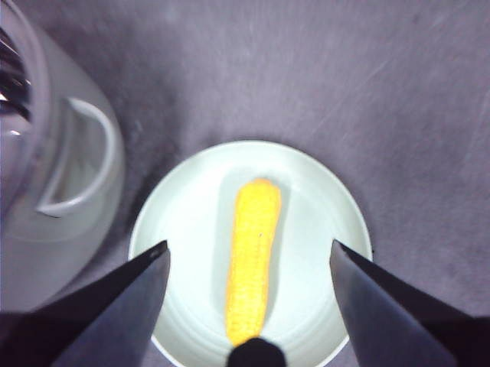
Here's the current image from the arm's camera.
**Question:** If y coordinates were measured upward from the bottom edge of the photo, which of the corn or the lid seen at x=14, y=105 would have the larger y? Answer in JSON.
**Answer:** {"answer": "the lid"}

**Question:** Claim one: the lid sits left of the corn. Claim two: the lid sits right of the corn. Which claim is true, the second claim or the first claim? Answer in JSON.
**Answer:** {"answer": "the first claim"}

**Question:** If I nudge the lid away from the corn, which way does it travel in the photo, right or left? Answer in JSON.
**Answer:** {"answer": "left"}

